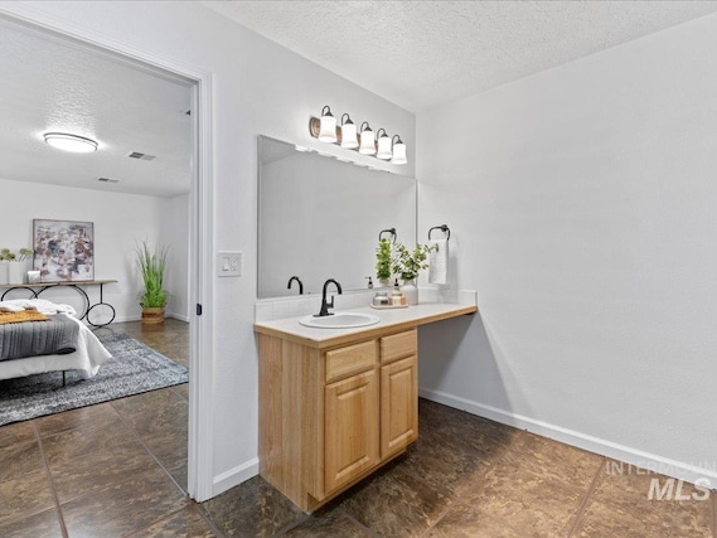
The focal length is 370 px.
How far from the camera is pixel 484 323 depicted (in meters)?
2.67

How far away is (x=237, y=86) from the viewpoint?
1.89 metres

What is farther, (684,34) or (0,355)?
(0,355)

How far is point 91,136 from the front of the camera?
11.5 ft

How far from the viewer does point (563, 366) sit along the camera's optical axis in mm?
2320

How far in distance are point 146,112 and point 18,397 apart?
8.39 feet

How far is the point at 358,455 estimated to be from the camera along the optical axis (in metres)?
1.77

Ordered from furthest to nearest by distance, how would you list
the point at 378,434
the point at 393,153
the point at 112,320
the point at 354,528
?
the point at 112,320 → the point at 393,153 → the point at 378,434 → the point at 354,528

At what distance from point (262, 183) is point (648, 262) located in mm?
2153

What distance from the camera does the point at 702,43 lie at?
186 centimetres

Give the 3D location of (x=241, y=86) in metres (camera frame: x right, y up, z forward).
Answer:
(-0.61, 0.95, 1.90)

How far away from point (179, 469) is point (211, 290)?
1070 mm

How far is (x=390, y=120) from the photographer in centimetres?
285

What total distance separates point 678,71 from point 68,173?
6423 mm

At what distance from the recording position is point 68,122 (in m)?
3.16

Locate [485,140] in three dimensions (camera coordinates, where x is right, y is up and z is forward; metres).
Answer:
(0.91, 0.92, 2.64)

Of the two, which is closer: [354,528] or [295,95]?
[354,528]

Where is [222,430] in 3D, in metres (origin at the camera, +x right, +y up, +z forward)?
(-0.68, -0.81, 1.84)

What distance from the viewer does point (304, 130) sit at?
223cm

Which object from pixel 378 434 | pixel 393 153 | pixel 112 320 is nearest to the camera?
pixel 378 434

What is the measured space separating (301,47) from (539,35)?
1321 mm

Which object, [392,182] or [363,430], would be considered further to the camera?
[392,182]

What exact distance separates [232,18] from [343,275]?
159cm
